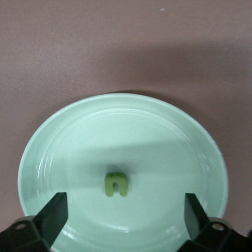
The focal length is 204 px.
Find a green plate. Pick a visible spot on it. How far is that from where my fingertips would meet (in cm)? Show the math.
Where the fingertips would meet: pixel (125, 205), depth ≈ 16.4 cm
Green plate: pixel (179, 136), depth ≈ 19.9 cm
Forward = object depth - fingertip depth = 19.9 - 16.4 = 3.5 cm
Right of the fingertips ≈ 5.0 cm
Down from the fingertips ≈ -5.4 cm
Distance = √(forward² + right² + down²) = √(3.5² + 5.0² + (-5.4)²) = 8.1 cm
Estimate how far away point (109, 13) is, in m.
0.174
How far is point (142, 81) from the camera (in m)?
0.190
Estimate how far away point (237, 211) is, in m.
0.233
